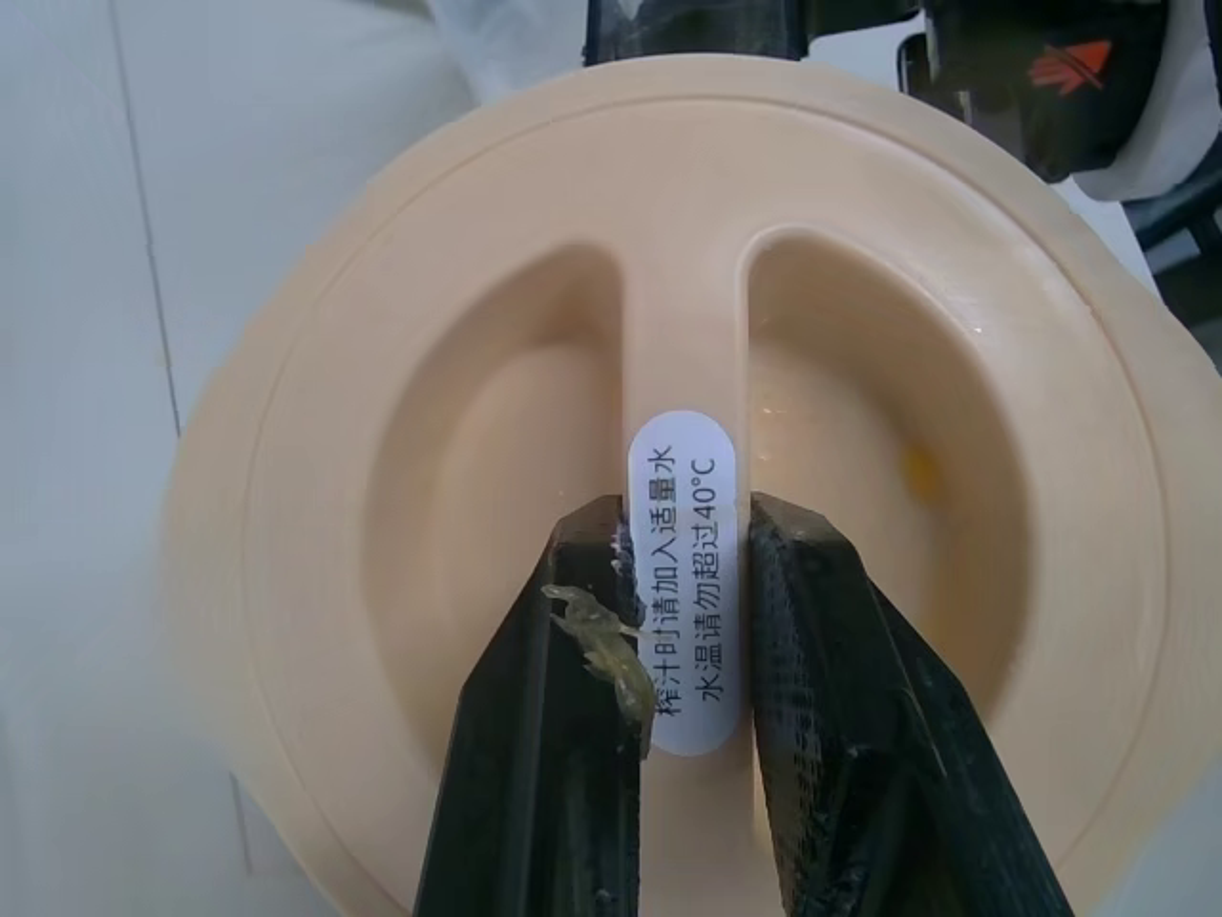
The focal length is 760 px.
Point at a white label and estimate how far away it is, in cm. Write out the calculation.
Pixel: (680, 457)
Opposite edges: (680, 411), (690, 755)
Span in the image = sqrt((690 - 680)^2 + (755 - 411)^2) = 344 px
Physical span ≈ 4.1 cm
Depth = focal length * physical span / span in the image = 760 * 4.1 / 344 = 9.1 cm
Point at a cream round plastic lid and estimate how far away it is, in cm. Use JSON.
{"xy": [766, 247], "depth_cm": 10.4}
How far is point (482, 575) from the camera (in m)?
0.115
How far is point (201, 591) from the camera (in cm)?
10.1
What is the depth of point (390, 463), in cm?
10.6
